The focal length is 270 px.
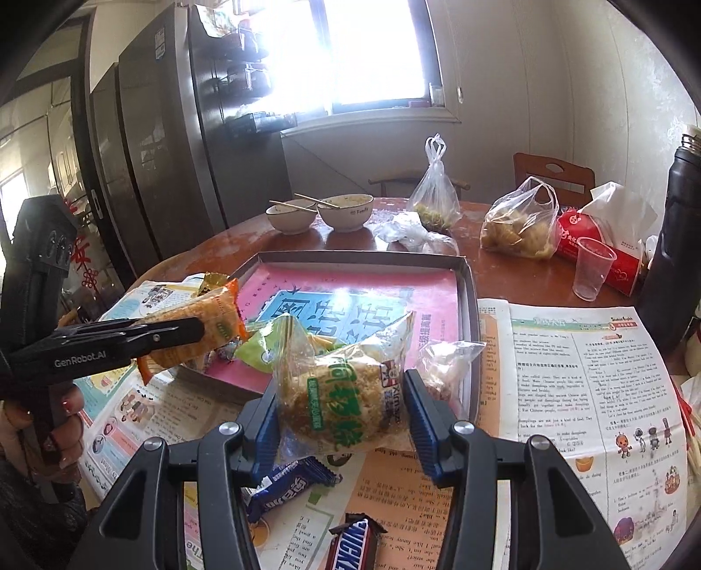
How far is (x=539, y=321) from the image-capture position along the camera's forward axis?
9.84 inches

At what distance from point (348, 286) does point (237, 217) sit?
89.4 cm

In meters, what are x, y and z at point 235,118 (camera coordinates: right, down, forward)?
(-0.452, -0.759, 0.821)

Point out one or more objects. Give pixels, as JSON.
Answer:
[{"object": "clear pastry bag", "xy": [346, 397]}]

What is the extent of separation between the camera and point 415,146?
3.609ft

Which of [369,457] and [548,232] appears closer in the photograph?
[369,457]

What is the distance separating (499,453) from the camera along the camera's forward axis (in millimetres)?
66

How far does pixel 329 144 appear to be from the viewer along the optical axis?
120.0 centimetres

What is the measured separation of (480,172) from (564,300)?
1.068 metres

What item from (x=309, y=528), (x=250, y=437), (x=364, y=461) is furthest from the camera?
(x=364, y=461)

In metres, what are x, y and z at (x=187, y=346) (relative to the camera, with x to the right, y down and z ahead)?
(-0.117, 0.029, 0.170)

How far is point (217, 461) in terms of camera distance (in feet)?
0.201

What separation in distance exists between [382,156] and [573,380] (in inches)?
50.71

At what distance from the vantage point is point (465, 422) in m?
0.077

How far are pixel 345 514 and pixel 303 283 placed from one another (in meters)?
0.285

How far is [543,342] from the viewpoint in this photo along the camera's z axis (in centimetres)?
22.6

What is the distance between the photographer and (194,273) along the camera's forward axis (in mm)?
479

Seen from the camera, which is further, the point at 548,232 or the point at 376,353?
the point at 548,232
